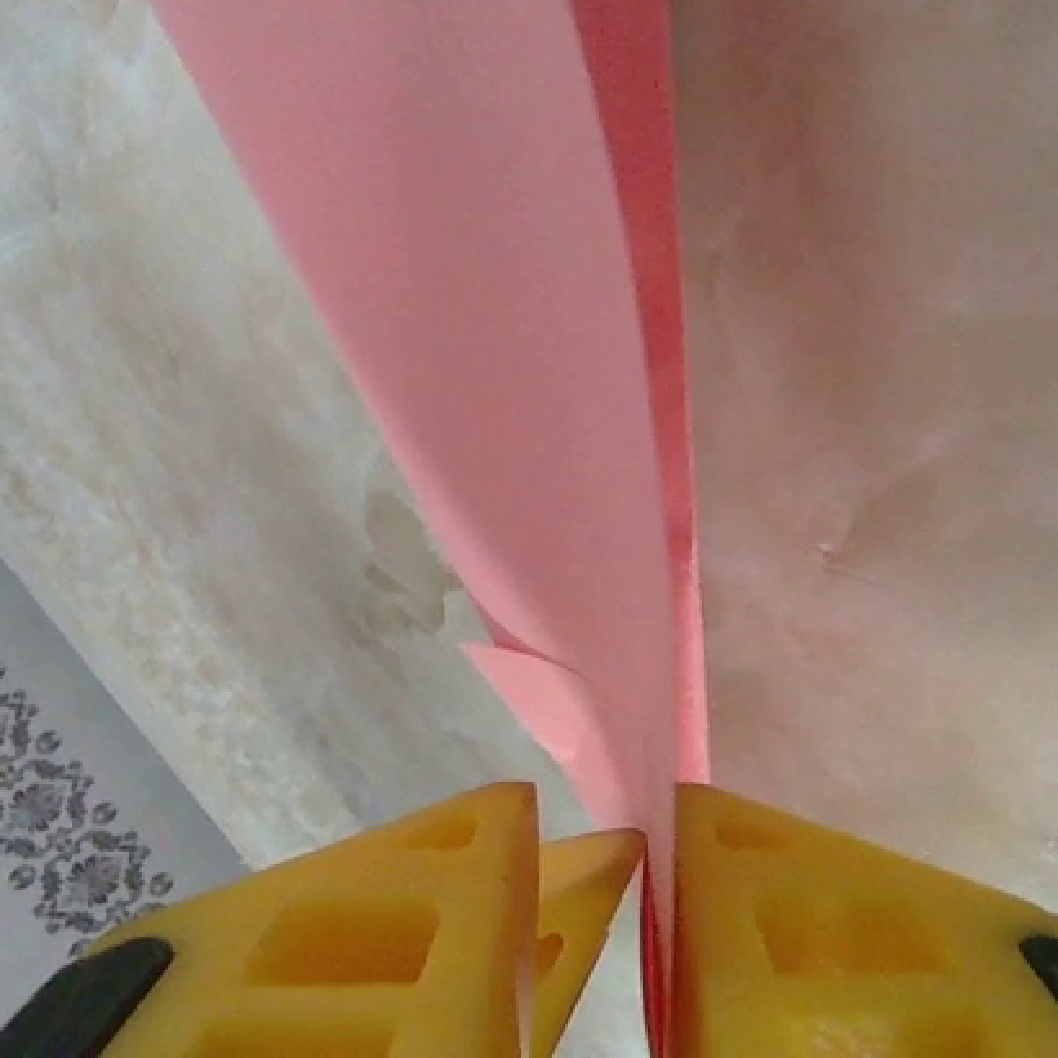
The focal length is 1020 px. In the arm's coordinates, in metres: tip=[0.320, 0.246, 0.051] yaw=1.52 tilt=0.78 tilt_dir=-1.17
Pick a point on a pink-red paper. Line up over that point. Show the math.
Pink-red paper: at (352, 19)
Where the gripper would land: (839, 571)
Offset right in the image ≈ -0.072 m
Offset up in the image ≈ 0.045 m
Image right, in the arm's axes = (cos(yaw), sin(yaw)) = (cos(1.52), sin(1.52)) = (0.051, 0.999)
Image up, in the arm's axes = (-sin(yaw), cos(yaw)) = (-0.999, 0.051)
Move = offset right × image right + offset up × image up = -0.072 × (0.051, 0.999) + 0.045 × (-0.999, 0.051) = (-0.049, -0.070) m
Goal = tip + move = (0.320, 0.246) + (-0.049, -0.070) = (0.271, 0.176) m
Distance to move = √((-0.049)² + (-0.070)²) = 0.085 m
Lined up before moving (within 0.02 m)? 0.085 ≥ 0.02, so no
